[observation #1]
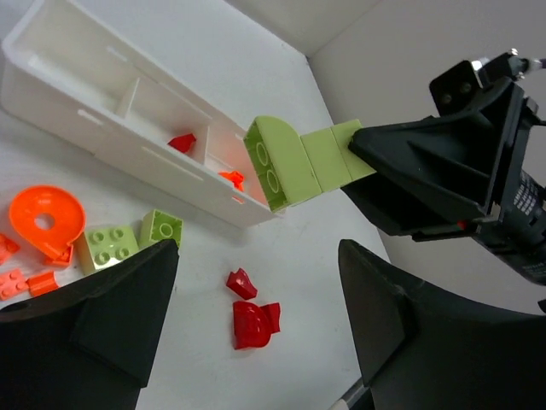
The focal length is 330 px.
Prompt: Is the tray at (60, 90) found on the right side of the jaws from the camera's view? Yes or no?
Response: No

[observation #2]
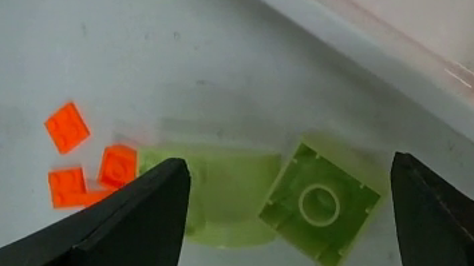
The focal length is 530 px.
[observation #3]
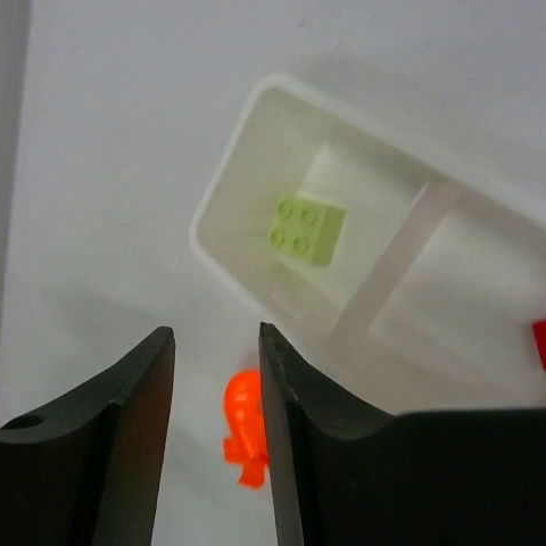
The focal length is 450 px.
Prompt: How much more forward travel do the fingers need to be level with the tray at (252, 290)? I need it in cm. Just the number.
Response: 4.9

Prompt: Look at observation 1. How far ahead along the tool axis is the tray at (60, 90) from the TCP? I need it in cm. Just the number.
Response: 13.0

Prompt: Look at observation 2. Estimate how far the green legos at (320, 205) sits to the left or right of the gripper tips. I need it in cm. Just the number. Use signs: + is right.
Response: +0.9

